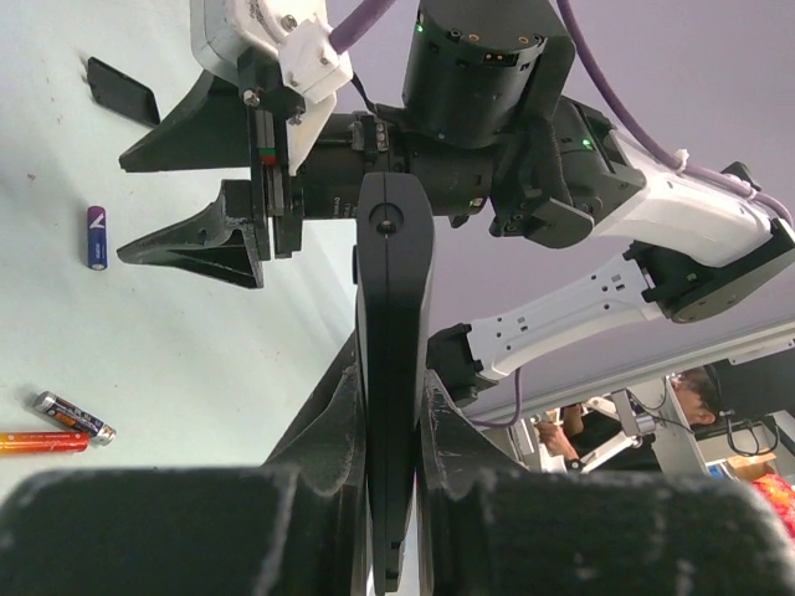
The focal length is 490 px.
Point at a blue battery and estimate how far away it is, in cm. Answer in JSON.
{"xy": [97, 222], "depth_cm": 30.8}
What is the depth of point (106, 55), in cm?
38.4
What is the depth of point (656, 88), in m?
0.724
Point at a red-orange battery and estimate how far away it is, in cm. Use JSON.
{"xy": [15, 443], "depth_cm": 22.1}
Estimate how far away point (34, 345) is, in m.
0.252
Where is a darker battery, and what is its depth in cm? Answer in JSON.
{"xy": [47, 402], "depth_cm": 24.1}
